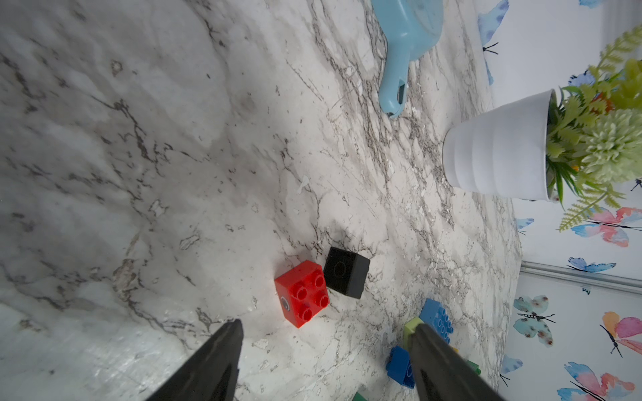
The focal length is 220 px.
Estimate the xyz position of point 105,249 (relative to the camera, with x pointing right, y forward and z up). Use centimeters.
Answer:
(-10.7, 11.0, -2.0)

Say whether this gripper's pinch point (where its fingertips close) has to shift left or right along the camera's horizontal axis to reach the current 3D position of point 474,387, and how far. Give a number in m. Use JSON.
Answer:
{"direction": "right", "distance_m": 0.039}

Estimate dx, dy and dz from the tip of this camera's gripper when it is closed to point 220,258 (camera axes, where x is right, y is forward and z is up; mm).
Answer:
(-66, 50, 18)

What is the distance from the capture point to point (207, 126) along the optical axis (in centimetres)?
13.7

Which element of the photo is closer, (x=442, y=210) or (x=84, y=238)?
(x=84, y=238)

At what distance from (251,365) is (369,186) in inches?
7.02

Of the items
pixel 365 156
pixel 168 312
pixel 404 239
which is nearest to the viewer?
pixel 168 312

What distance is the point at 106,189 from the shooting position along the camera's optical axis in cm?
11.0

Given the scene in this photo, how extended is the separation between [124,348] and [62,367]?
2.1cm

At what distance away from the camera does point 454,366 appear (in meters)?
0.065

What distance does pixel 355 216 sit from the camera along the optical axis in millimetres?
226

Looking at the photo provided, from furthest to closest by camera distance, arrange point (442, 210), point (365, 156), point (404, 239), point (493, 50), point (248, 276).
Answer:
1. point (493, 50)
2. point (442, 210)
3. point (404, 239)
4. point (365, 156)
5. point (248, 276)

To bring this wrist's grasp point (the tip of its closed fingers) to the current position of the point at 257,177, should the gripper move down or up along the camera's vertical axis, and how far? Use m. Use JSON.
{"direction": "up", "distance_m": 0.068}

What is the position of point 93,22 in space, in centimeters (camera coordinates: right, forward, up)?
(-10.8, 10.5, 8.0)

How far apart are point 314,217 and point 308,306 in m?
0.066

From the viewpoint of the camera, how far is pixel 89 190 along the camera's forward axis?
10.6 centimetres

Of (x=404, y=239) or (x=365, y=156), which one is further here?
(x=404, y=239)

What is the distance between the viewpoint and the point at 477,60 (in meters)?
0.434

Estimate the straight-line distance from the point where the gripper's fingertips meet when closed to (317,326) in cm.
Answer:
11.5

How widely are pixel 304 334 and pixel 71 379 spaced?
13.5 cm

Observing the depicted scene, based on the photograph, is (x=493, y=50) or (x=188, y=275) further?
(x=493, y=50)

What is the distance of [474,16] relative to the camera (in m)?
0.411

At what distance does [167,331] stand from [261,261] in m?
0.064

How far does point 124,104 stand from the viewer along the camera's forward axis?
113 millimetres

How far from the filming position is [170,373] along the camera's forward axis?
0.129 m

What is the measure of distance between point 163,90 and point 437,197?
0.344 m

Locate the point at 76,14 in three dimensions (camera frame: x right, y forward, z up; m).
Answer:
(-0.112, 0.102, 0.081)
